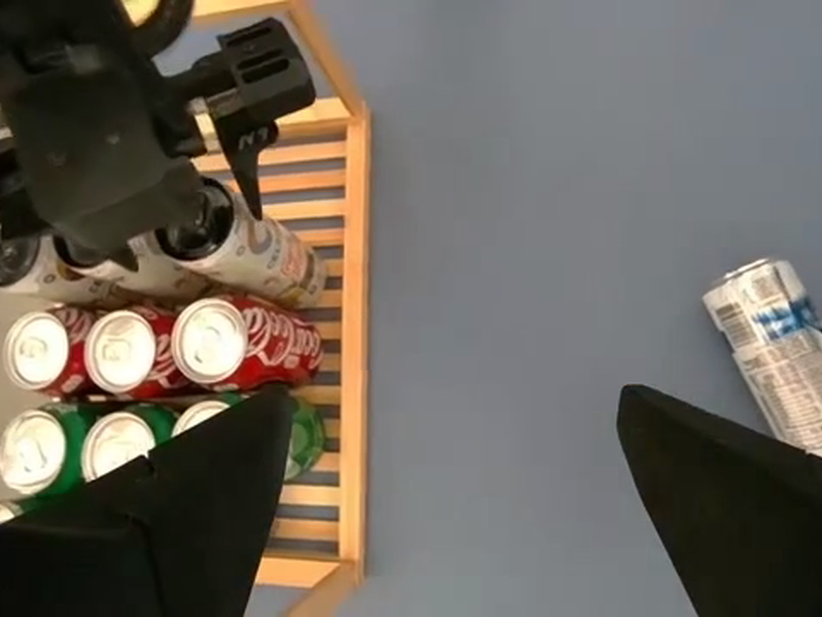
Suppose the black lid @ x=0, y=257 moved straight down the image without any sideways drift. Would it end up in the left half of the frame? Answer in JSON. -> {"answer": "yes"}
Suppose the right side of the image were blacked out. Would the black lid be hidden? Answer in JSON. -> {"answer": "no"}
